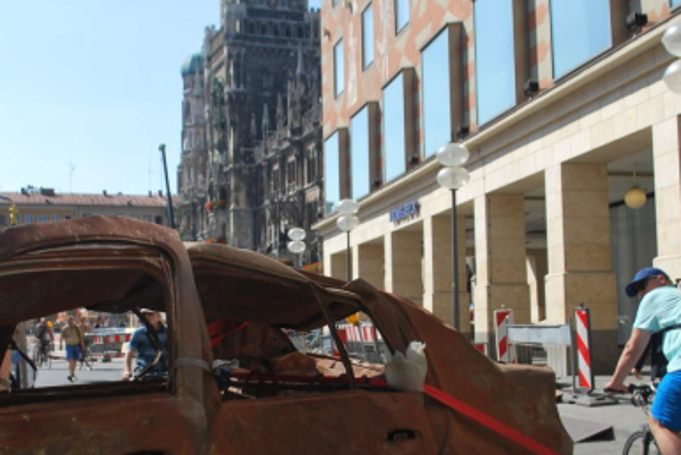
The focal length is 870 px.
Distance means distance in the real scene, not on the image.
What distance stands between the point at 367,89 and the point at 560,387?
63.2ft

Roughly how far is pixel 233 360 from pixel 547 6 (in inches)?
633

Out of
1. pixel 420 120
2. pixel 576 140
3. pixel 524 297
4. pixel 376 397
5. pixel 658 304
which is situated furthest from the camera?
pixel 420 120

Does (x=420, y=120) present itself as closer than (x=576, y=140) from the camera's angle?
No

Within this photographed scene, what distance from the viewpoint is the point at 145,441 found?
2666 millimetres

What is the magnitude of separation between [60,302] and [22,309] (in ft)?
0.55

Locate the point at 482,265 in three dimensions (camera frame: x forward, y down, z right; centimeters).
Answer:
(2250, 97, 364)

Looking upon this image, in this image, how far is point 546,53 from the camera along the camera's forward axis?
19406 mm

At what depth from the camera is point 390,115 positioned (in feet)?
96.3

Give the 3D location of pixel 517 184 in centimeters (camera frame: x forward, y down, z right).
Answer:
(2127, -105, 431)

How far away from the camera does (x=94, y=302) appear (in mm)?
4011

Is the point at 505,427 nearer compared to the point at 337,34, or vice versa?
the point at 505,427

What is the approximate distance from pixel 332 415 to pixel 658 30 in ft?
44.1

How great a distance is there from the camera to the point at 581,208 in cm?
1874

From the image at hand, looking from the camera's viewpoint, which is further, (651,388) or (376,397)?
(651,388)

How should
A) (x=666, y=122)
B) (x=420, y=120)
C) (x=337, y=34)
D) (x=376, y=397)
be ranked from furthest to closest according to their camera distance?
(x=337, y=34)
(x=420, y=120)
(x=666, y=122)
(x=376, y=397)

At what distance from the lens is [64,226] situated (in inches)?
114

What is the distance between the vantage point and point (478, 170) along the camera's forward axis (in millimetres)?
22874

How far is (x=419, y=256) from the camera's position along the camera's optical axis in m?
30.9

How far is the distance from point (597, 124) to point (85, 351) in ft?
61.7

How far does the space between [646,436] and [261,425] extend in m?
3.73

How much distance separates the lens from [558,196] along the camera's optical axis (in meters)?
18.8

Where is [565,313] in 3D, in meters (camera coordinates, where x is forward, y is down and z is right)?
(18.23, 1.77, 4.67)
